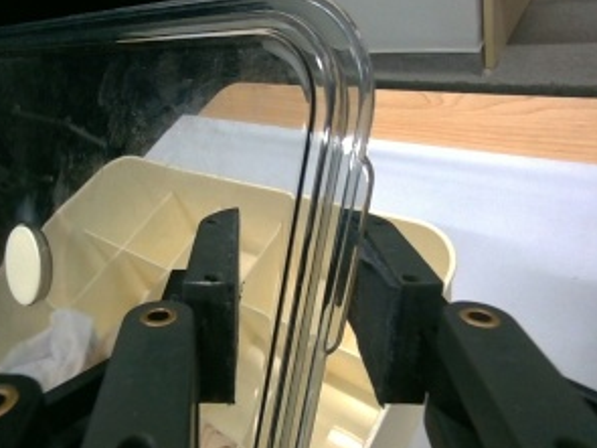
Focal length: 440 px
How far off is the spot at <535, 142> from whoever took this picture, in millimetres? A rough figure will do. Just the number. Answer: 363
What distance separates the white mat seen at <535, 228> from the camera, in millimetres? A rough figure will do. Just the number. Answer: 292
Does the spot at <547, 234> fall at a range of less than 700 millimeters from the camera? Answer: Yep
